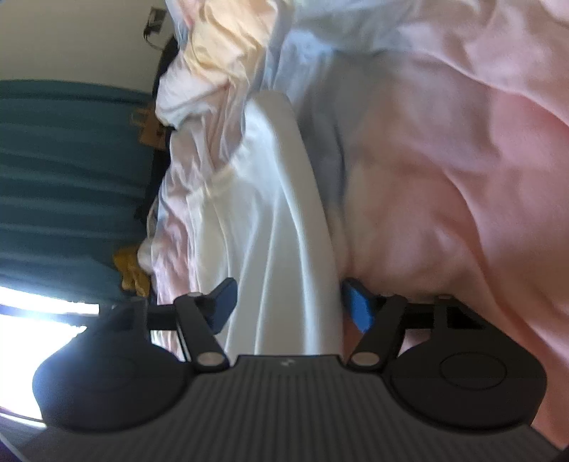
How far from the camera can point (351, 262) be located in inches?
6.00

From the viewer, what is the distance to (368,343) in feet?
0.207

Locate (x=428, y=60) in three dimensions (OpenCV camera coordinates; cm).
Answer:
(8.1, -9.3, 11.7)

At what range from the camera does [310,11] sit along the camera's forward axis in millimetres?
217

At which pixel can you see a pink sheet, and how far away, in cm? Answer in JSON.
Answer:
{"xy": [462, 178], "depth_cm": 10.7}

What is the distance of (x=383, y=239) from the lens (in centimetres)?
14.0

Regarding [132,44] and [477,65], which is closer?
[477,65]

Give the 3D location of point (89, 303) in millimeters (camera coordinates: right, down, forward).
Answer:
(-1074, 446, 1070)

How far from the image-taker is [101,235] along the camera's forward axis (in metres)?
1.263

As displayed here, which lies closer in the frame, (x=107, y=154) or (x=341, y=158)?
(x=341, y=158)

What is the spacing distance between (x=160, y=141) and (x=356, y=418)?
1.631 m

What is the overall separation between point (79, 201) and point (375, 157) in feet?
5.552

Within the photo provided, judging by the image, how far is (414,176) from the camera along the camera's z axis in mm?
131

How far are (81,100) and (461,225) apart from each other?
6.936 ft

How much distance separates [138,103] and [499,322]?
2.087m

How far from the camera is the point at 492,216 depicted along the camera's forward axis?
3.63 inches

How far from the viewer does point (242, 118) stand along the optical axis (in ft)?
1.026

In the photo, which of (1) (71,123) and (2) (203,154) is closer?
(2) (203,154)
